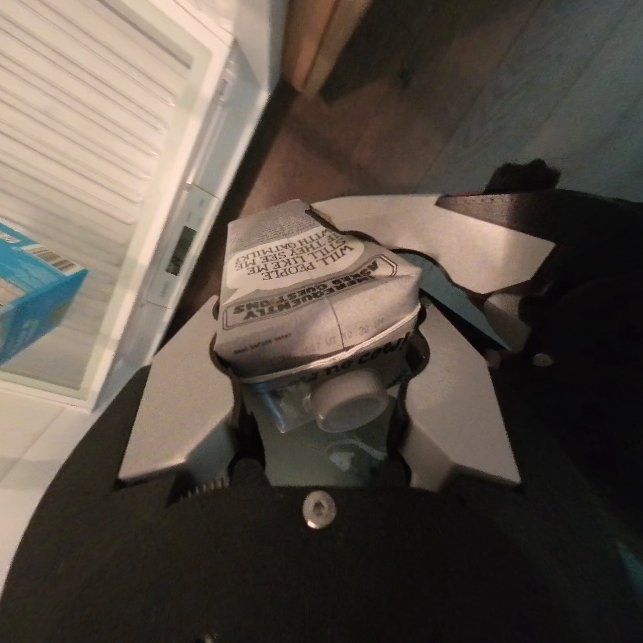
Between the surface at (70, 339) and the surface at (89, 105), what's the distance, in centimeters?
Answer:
32.3 cm
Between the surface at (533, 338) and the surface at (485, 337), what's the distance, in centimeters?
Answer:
16.0 cm
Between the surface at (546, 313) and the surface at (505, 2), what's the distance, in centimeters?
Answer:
74.3 cm
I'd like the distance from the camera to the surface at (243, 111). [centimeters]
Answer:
37.2 cm
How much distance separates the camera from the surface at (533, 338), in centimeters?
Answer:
10.0 cm
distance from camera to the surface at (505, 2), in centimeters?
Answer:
48.9 cm
